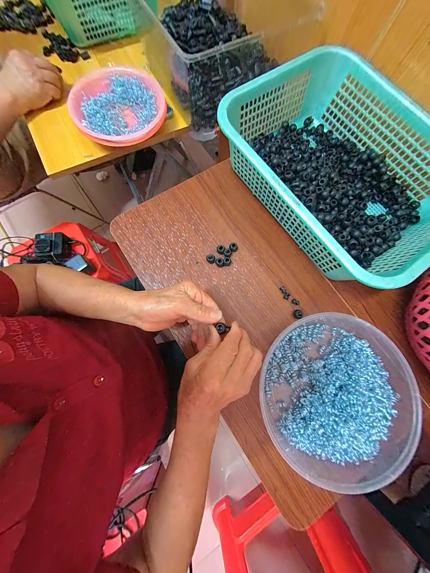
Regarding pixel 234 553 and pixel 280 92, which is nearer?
pixel 280 92

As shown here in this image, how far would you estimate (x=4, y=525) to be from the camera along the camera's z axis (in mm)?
125

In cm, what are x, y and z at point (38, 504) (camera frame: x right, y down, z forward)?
(-14.8, 18.4, 15.4)

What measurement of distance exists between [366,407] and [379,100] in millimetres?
534

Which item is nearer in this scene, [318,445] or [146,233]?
[318,445]

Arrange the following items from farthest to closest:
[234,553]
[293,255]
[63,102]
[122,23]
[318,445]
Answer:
1. [234,553]
2. [122,23]
3. [63,102]
4. [293,255]
5. [318,445]

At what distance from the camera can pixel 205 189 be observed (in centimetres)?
38.0

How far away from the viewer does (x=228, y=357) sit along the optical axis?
20.2 centimetres

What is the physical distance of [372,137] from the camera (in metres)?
0.37

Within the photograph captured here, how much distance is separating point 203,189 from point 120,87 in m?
0.33

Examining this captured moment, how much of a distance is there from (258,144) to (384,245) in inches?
12.19

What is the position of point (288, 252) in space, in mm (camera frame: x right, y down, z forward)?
(140, -65, 350)

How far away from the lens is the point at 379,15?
0.33 meters

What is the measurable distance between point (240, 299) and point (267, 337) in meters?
0.08

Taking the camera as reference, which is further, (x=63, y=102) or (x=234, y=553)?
(x=234, y=553)

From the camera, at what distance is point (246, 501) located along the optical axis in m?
0.70

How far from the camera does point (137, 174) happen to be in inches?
39.08

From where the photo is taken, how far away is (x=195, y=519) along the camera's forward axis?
21.3 cm

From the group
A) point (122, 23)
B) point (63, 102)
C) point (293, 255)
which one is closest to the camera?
point (293, 255)

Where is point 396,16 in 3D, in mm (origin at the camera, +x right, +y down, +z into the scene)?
(312, -466, 315)

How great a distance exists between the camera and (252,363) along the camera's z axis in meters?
0.21

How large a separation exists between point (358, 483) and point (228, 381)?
0.24 meters

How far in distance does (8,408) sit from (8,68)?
67.6cm
